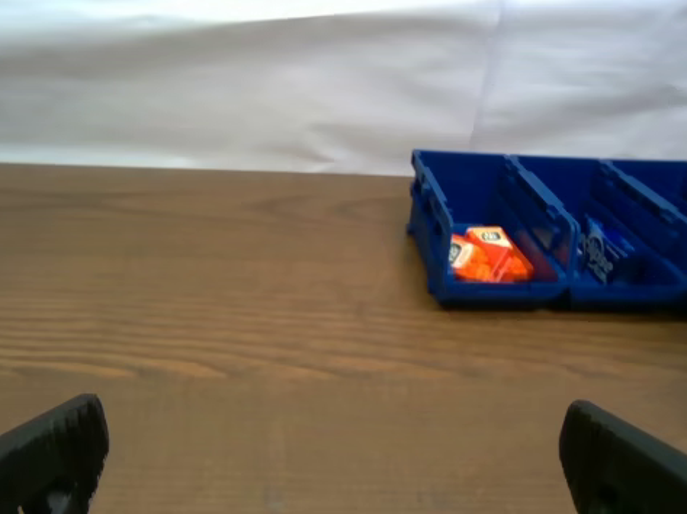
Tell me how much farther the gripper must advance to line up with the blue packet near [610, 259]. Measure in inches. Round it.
~12 in

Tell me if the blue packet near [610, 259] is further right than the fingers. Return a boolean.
true

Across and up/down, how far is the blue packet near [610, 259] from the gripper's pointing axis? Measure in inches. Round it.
9 in right and 4 in down

